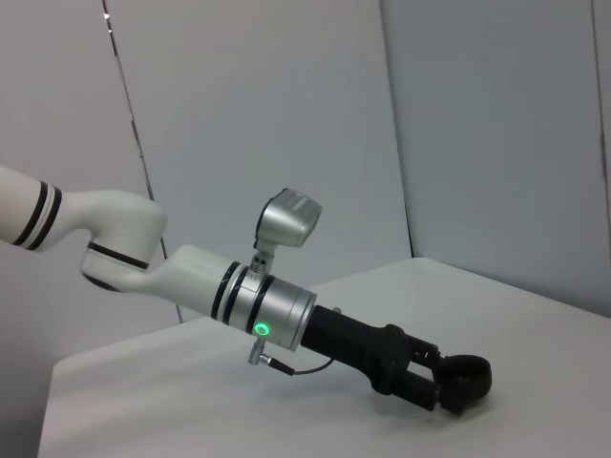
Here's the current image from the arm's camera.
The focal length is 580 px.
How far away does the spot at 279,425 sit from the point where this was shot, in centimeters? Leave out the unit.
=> 54.0
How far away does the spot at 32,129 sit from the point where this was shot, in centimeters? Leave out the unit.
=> 74.7
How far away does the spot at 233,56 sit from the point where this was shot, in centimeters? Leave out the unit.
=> 82.5
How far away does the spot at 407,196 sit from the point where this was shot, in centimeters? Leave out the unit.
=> 97.5
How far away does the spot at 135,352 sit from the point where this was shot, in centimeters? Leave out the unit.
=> 78.2
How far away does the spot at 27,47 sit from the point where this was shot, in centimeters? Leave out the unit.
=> 72.8
